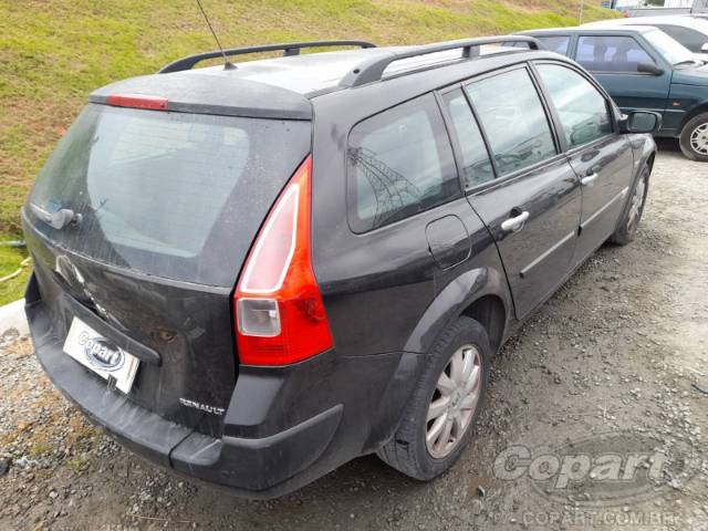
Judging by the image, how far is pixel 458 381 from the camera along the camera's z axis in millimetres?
2275

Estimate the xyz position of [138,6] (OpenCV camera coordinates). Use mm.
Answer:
(-4107, -4952, 10297)

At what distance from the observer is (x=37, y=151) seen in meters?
5.66

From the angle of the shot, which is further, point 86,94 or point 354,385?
point 86,94

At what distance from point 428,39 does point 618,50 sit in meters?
8.16

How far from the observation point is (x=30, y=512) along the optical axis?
2.24 metres

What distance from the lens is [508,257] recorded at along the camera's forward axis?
8.04 ft

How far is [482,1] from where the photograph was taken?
20.5m

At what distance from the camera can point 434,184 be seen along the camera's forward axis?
2.11 meters

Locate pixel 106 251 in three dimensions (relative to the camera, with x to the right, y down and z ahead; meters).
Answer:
(-0.82, -0.05, 1.78)

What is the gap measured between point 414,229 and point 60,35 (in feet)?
27.8

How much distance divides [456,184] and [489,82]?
27.4 inches

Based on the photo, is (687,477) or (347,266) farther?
(687,477)

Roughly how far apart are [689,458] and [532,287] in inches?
40.2

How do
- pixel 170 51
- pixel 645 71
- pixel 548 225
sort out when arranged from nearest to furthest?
1. pixel 548 225
2. pixel 645 71
3. pixel 170 51

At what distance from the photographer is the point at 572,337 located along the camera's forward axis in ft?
10.8

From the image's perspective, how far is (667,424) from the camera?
2.58 m

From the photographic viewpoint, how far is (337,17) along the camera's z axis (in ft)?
46.8

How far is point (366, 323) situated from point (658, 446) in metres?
1.63

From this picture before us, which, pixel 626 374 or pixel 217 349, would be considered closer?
pixel 217 349

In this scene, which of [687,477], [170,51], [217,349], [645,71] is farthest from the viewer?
[170,51]

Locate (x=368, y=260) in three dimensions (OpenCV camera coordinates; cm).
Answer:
(5, -2, 176)

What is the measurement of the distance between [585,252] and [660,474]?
5.14 feet
